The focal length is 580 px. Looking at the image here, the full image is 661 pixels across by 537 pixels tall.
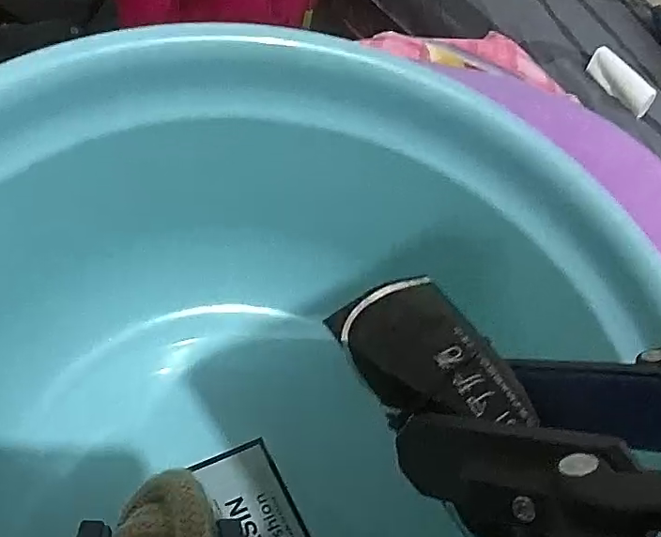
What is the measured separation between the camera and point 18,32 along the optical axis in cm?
64.2

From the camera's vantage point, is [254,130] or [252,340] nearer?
[254,130]

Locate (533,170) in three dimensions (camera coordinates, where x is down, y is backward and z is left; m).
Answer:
(-0.034, -0.182, -0.068)

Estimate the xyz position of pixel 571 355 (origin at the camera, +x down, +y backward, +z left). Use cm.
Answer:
(2.4, -18.3, -8.3)

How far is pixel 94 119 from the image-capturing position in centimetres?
15.7

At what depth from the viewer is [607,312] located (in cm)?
17.5

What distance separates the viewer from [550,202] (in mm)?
182

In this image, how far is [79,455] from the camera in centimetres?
16.5

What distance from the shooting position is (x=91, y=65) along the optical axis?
15.1cm

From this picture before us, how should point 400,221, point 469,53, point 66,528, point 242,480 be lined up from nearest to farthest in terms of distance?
point 66,528 → point 242,480 → point 400,221 → point 469,53

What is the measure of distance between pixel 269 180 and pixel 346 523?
118 millimetres

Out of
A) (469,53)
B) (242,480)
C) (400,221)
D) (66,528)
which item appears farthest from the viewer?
(469,53)

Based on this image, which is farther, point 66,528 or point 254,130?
point 254,130

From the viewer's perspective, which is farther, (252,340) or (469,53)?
(469,53)

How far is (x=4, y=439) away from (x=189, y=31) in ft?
0.460

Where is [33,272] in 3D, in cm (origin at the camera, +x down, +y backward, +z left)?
(-0.1, -15.7, 8.8)

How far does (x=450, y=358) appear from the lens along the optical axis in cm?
12.8

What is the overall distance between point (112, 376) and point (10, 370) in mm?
36

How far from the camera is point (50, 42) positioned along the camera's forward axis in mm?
663

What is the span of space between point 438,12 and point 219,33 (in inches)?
38.35

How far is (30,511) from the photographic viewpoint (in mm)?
148

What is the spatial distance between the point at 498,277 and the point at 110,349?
13.6 centimetres

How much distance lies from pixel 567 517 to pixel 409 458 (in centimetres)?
4.9
